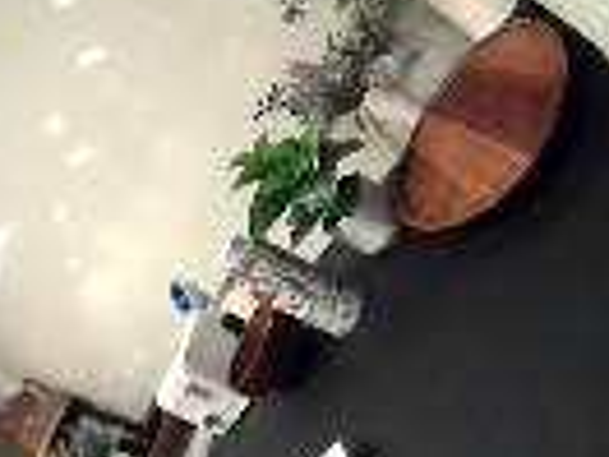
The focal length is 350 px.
the spot at pixel (x=297, y=380) observed depth: 543 mm
distance from camera to the spot at pixel (x=62, y=274): 1078 mm
the spot at pixel (x=205, y=297) or the spot at pixel (x=463, y=306) farther away: the spot at pixel (x=205, y=297)
camera range to the spot at pixel (x=228, y=316): 685 mm
line length the spot at pixel (x=463, y=306) to the spot at pixel (x=62, y=274): 1289 mm
distance from the spot at pixel (x=39, y=48) to the spot at pixel (x=228, y=316): 725 mm
